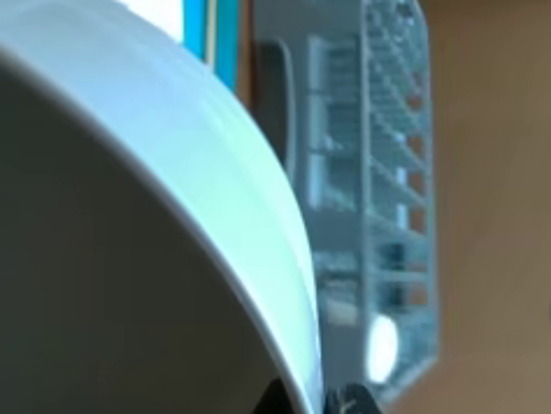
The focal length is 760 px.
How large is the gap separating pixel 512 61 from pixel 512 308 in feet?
1.248

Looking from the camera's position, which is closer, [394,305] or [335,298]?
[335,298]

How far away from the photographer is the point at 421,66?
1149 millimetres

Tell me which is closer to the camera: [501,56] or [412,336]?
[412,336]

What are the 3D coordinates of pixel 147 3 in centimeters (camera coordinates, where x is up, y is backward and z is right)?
(12.4, -45.8, -7.8)

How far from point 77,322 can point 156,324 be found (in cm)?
1.7

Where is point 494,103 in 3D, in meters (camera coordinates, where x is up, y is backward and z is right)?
(0.162, -1.156, 0.342)

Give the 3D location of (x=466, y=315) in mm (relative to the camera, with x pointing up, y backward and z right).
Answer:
(-162, -1139, 288)

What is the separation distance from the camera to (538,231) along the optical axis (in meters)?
1.118

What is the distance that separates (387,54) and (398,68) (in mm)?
84

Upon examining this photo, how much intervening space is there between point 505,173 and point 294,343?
111.9 centimetres

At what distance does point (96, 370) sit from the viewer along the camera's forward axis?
15.0cm

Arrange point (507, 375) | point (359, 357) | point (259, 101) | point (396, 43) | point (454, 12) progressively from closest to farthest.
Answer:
point (359, 357) < point (259, 101) < point (396, 43) < point (507, 375) < point (454, 12)

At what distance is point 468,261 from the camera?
1.144 metres

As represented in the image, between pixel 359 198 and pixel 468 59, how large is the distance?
2.078ft

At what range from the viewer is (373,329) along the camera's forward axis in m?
0.630

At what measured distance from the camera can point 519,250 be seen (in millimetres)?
1123

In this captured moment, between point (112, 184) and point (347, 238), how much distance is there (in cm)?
51.1

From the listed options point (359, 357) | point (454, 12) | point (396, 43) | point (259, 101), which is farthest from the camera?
point (454, 12)

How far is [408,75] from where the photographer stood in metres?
1.077

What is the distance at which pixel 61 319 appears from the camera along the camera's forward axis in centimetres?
15.0

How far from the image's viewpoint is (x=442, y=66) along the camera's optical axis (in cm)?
118.5
